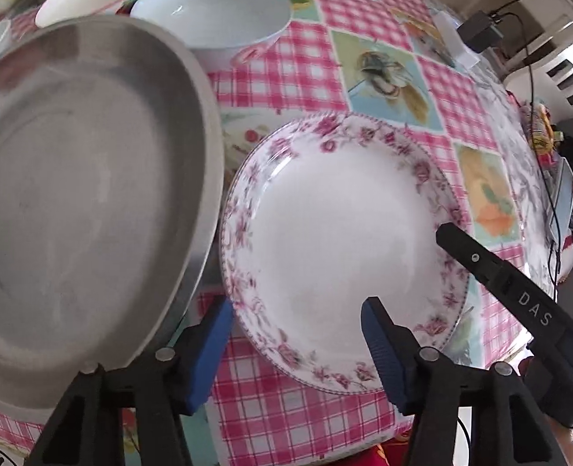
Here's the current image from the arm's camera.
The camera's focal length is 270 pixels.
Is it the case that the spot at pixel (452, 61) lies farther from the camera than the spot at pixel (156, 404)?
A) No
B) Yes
B
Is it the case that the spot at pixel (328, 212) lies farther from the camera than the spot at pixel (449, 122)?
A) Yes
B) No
B
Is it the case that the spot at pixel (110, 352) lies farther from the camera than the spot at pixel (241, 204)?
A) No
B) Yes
A
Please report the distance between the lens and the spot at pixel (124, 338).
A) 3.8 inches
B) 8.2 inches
A
